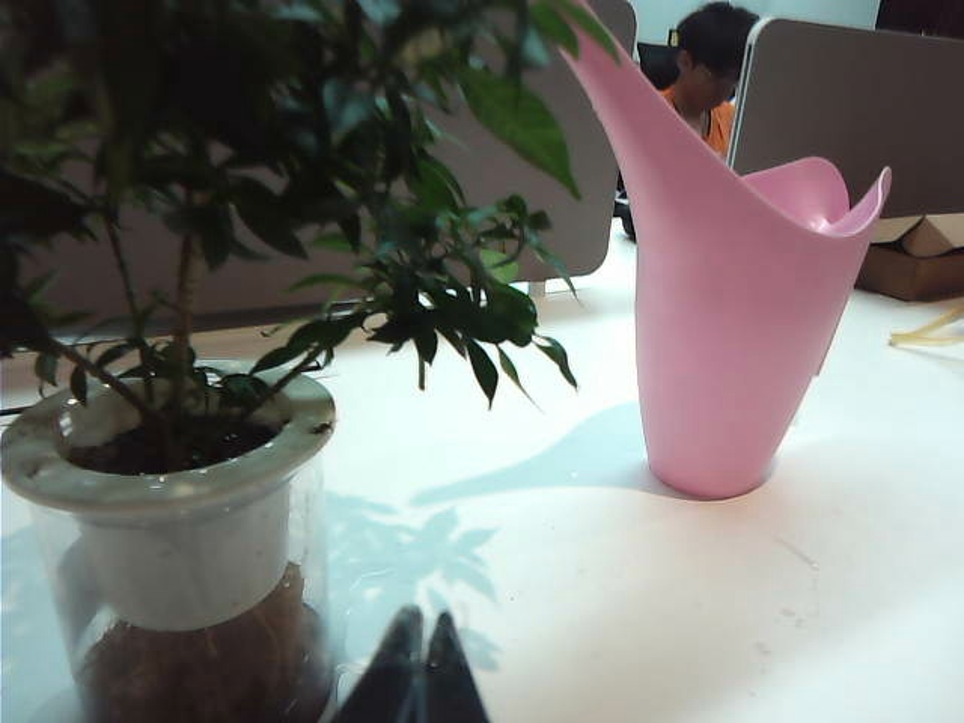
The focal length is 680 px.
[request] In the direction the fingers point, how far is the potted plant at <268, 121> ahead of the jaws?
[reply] 8.9 cm
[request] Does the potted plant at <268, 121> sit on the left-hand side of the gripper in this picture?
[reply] Yes
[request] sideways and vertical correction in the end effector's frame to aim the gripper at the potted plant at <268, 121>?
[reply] Left by 4.0 cm, up by 5.3 cm
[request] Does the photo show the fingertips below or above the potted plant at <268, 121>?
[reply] Below
